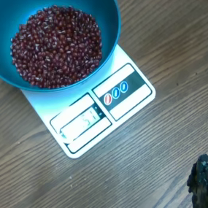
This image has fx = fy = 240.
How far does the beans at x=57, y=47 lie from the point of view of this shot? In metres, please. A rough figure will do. ~0.32 m
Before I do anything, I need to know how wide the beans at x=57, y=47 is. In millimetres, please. ~126 mm
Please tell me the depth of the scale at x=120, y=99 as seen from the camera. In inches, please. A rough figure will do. ~13 in
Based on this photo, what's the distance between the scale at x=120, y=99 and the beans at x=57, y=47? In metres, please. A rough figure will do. ~0.11 m
